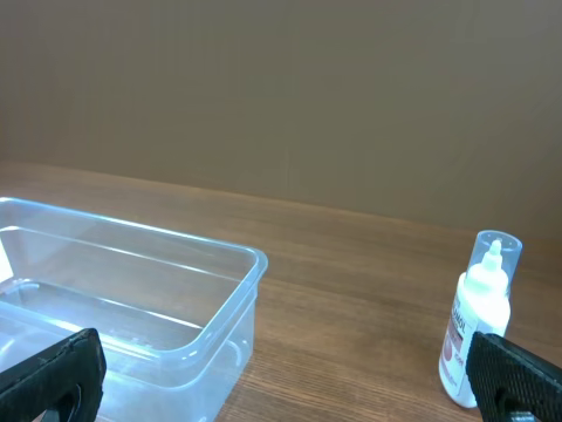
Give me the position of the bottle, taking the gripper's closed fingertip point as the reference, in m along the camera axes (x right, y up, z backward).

(0.130, -0.037, -0.171)

